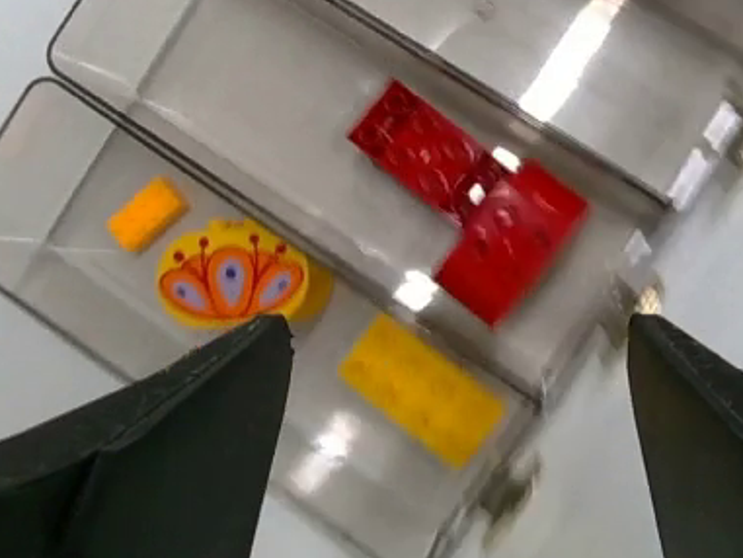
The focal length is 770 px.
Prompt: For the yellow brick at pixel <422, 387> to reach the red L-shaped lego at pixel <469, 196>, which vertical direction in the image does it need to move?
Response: up

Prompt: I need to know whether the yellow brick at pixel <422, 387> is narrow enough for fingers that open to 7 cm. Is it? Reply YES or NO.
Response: YES

